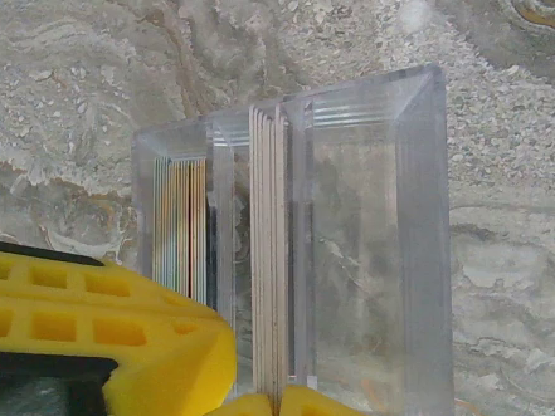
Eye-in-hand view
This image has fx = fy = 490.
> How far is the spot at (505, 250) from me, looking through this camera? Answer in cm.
Roughly 16.0 centimetres.
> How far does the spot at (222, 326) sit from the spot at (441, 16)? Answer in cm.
The distance is about 13.4 centimetres.
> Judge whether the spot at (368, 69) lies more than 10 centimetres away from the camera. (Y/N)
Y.
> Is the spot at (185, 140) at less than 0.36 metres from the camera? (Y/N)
Y.
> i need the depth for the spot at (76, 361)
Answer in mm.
Roughly 78 millimetres.
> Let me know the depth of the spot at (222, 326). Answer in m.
The spot at (222, 326) sits about 0.108 metres away.
